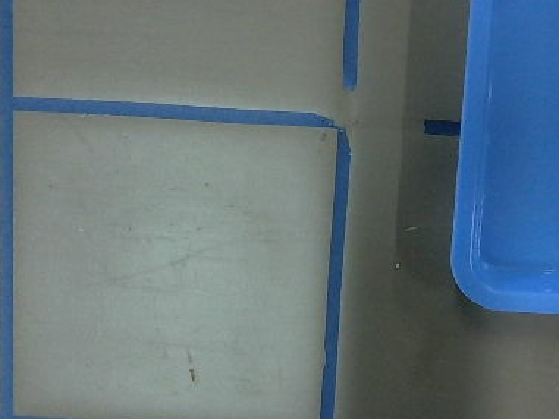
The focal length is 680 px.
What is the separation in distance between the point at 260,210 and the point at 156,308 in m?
0.108

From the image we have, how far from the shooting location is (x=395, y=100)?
18.68 inches

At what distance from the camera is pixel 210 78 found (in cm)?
48.3

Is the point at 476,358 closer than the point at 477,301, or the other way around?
the point at 477,301

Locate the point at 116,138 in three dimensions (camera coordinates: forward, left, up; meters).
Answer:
(0.496, 0.116, 0.051)

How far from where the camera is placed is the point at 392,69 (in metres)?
0.471

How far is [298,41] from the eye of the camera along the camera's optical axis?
1.554ft

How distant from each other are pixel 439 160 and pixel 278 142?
4.59 inches

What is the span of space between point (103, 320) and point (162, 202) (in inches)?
3.94

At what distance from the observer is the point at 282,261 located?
502 mm

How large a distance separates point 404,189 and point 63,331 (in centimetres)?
27.4

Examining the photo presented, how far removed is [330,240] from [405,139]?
0.091 m

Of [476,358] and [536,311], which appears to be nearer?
[536,311]

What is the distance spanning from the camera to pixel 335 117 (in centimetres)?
48.1

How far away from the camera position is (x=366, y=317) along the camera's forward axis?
1.652ft

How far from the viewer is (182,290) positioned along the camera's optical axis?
0.511 m

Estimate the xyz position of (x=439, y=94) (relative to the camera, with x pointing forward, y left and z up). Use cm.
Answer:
(47.1, -11.3, 8.2)

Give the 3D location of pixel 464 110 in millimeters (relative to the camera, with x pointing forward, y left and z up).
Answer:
(439, -122, 66)

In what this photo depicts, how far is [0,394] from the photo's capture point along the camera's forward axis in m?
0.537

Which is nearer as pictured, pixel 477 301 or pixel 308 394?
pixel 477 301

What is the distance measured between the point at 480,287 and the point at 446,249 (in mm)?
42
